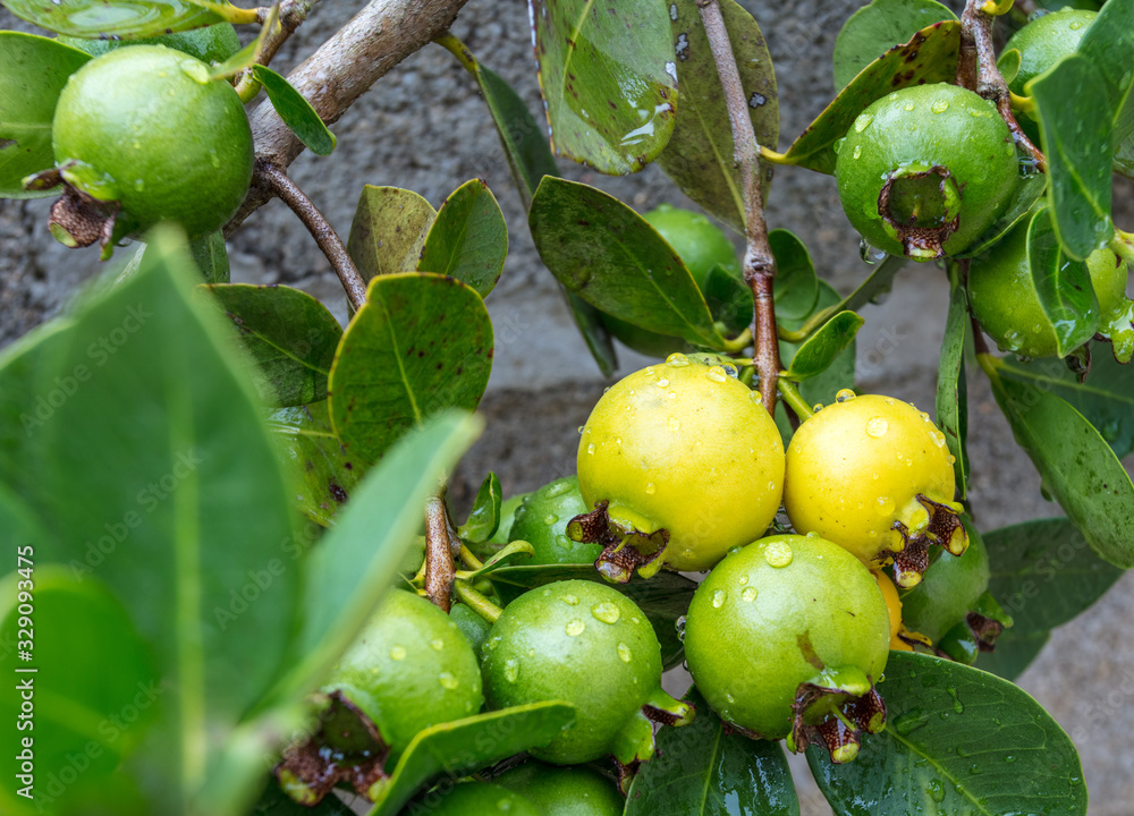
- With the gripper opened to 2 centimetres, will the unripe green fruit located at column 785, row 632 fit between the fingers?
- no
- Let me know whether the yellow-green fruit skin located at column 684, row 459 exceeds 1.5 centimetres in width.
- yes
- how far the unripe green fruit located at column 785, row 632 from the thin twig located at column 313, row 227
[centimeters] Roughly is fine. Spell it out.
- eleven centimetres
